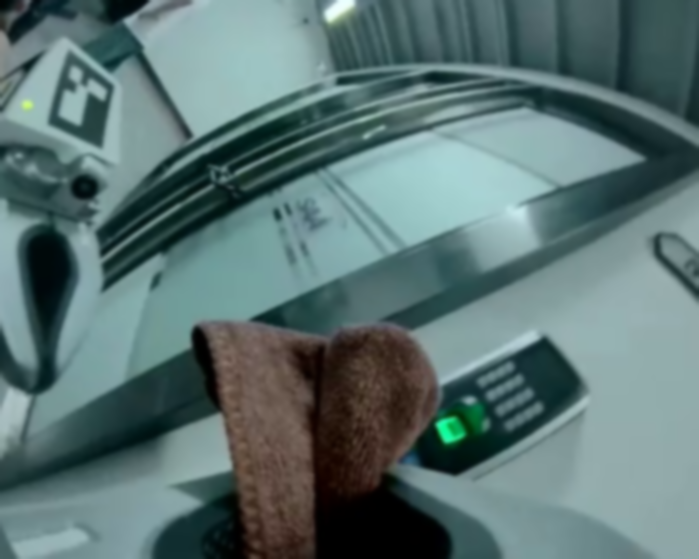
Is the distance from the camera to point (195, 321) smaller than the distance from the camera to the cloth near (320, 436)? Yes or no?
No.
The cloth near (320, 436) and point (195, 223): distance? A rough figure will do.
42in.
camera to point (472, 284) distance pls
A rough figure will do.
11in.
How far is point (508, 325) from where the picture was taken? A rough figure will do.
11in.
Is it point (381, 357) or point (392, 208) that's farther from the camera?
Point (392, 208).
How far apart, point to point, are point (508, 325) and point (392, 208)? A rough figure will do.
16in.
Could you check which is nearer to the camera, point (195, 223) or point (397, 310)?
Point (397, 310).
